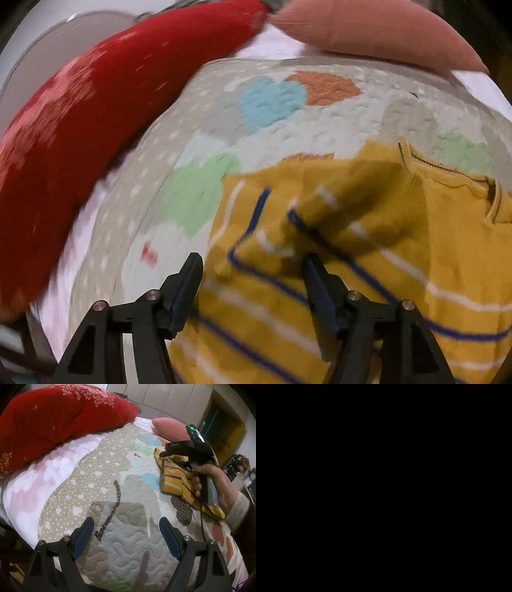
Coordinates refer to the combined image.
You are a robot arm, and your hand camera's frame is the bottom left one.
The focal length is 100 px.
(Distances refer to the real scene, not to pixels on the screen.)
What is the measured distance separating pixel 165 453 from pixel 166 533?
0.234m

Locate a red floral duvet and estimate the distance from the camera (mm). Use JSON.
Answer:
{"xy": [56, 421], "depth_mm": 166}

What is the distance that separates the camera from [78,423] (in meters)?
0.241

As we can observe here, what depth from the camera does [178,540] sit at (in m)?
0.068

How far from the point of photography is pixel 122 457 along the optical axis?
0.861 ft

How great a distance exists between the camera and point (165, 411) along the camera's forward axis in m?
1.401

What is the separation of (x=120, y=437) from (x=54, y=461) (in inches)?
10.48

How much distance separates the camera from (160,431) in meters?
0.522

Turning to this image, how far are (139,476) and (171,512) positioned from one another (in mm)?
112

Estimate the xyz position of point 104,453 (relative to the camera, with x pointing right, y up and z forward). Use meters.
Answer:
(-0.061, 0.105, 0.255)

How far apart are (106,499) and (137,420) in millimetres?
1003

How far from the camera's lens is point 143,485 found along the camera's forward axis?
0.709ft

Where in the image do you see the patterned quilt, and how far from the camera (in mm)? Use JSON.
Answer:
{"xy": [112, 488], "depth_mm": 186}

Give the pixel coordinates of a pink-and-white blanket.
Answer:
(32, 488)

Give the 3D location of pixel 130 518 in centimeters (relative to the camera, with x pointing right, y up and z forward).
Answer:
(0.6, -4.4, 15.2)

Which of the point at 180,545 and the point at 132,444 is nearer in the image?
the point at 180,545

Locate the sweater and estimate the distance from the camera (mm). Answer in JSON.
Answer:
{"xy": [174, 473], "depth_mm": 206}

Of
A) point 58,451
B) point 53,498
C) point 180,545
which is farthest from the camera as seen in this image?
point 58,451

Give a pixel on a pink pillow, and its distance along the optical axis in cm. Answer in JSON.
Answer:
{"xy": [171, 428], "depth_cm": 48.1}

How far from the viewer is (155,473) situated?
26.1 cm

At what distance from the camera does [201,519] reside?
0.607 feet

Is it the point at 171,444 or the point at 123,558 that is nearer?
the point at 123,558
